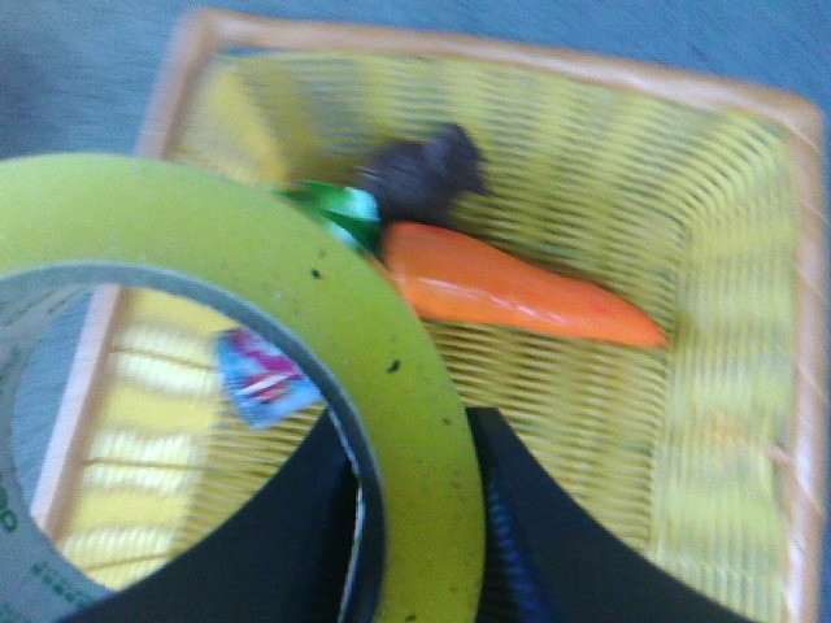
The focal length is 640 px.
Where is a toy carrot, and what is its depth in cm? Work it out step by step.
Location: (451, 275)
Edge pixels: (385, 264), (634, 305)
Size in pixels = √((634 - 385)² + (305 - 264)²) = 252 px
Actual size ≈ 11.9 cm
Distance from the camera = focal length × actual size / size in pixels = 640 × 11.9 / 252 = 30.2 cm
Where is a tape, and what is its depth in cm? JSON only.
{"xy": [87, 219], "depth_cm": 8.7}
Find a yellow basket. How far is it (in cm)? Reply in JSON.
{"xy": [665, 184], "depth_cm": 32.2}
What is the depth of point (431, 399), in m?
0.090
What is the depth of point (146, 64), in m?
0.365
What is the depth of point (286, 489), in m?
0.082
